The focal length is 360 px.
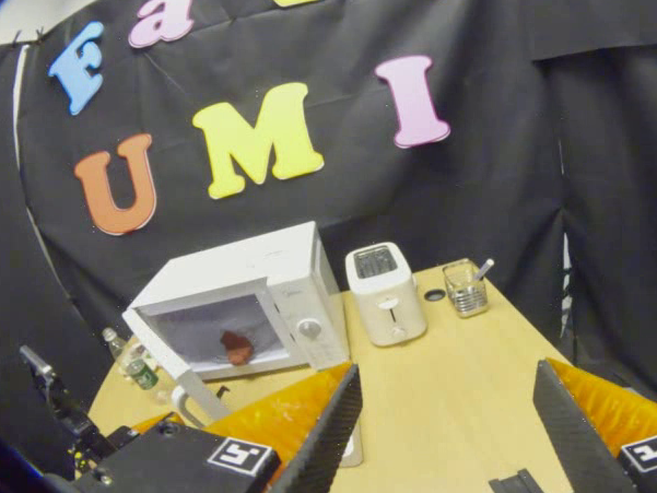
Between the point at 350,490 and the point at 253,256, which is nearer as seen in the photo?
the point at 350,490

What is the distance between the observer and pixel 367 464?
17.11 inches

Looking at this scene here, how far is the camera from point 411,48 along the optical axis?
823 millimetres

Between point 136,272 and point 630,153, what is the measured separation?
4.679 feet

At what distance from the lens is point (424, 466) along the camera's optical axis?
0.398 meters

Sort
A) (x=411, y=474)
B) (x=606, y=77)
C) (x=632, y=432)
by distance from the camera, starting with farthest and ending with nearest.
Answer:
1. (x=606, y=77)
2. (x=411, y=474)
3. (x=632, y=432)

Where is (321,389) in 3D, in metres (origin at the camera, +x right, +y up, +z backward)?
(-0.006, -0.064, -0.129)

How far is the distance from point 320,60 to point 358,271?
0.683 m

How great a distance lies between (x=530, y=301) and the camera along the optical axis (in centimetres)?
104.7

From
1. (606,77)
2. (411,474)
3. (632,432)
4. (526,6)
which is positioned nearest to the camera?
(632,432)

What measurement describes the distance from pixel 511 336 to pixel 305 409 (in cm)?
60.9

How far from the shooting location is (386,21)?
79.9cm

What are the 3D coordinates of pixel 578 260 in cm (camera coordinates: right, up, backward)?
(79.3, -6.1, -90.3)

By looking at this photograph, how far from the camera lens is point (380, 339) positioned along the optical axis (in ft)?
2.276

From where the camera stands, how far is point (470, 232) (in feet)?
3.236

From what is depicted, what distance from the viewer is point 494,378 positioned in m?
0.507

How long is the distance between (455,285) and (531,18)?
35.75 inches

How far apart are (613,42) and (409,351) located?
2.994 feet

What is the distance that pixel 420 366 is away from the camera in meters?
0.607

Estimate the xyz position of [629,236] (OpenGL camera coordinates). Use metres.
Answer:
(0.752, 0.021, -0.638)

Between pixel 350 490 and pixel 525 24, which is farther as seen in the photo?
pixel 525 24

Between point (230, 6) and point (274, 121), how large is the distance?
19.40 inches

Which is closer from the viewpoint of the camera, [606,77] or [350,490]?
[350,490]
